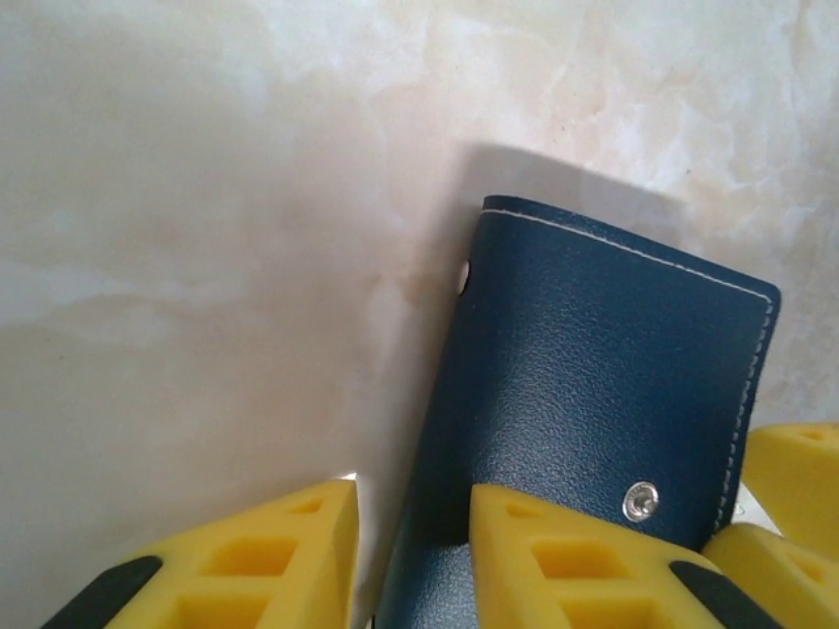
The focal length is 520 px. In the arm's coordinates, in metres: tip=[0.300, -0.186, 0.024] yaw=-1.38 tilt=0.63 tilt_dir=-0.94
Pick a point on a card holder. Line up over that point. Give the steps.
Card holder: at (590, 368)
Going straight down, the gripper lands at: (415, 507)
Error right in the image ≈ 0.033 m
Error up in the image ≈ 0.023 m
Image right, in the arm's axes = (cos(yaw), sin(yaw)) = (cos(-1.38), sin(-1.38)) = (0.190, -0.982)
Image up, in the arm's axes = (-sin(yaw), cos(yaw)) = (0.982, 0.190)
Move = error right · image right + error up · image up = 0.033 · (0.190, -0.982) + 0.023 · (0.982, 0.190) = (0.029, -0.028) m
Target = tip + move = (0.300, -0.186) + (0.029, -0.028) = (0.329, -0.214) m
Length of the move = √(0.029² + (-0.028)²) = 0.040 m
Lined up before the move (within 0.02 m)? 0.040 ≥ 0.02, so no
